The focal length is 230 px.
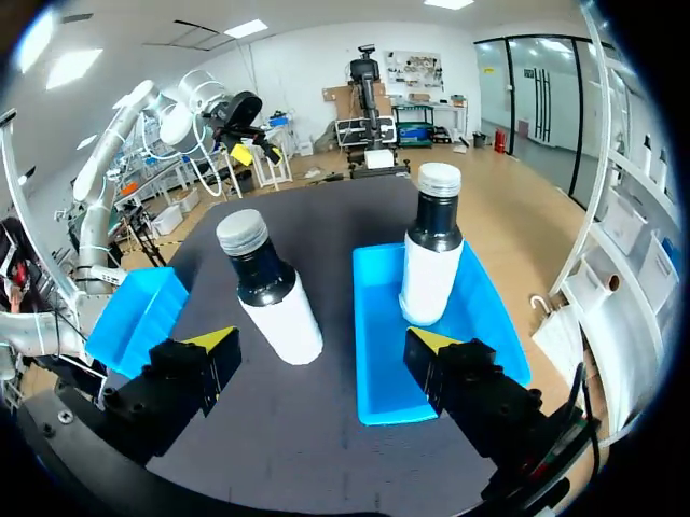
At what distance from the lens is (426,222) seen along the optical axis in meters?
0.199

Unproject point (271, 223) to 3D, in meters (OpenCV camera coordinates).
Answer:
(-0.153, -0.072, 0.559)

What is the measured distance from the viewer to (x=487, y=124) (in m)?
3.088

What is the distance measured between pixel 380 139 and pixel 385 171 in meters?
0.384

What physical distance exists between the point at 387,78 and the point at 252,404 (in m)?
4.411

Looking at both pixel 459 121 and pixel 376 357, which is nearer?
pixel 376 357

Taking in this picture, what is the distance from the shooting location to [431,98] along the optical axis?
3186 mm

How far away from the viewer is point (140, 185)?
2.075 m

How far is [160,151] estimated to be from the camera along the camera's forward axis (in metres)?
3.422

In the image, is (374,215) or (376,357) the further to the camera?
(374,215)

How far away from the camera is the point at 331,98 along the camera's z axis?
127.12 inches

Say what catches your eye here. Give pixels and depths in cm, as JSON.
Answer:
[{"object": "table bottle", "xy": [275, 296], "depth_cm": 19.1}, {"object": "bin", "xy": [466, 336], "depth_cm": 24.7}]

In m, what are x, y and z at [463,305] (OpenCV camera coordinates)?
(0.188, 0.077, 0.283)

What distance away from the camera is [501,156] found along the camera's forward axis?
8.837 feet

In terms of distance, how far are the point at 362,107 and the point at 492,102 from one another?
293.1 centimetres

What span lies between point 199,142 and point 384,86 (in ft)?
11.890

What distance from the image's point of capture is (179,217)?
8.191 feet

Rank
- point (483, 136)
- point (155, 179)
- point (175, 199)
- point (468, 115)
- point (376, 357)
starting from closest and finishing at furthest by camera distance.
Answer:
point (376, 357)
point (155, 179)
point (175, 199)
point (483, 136)
point (468, 115)
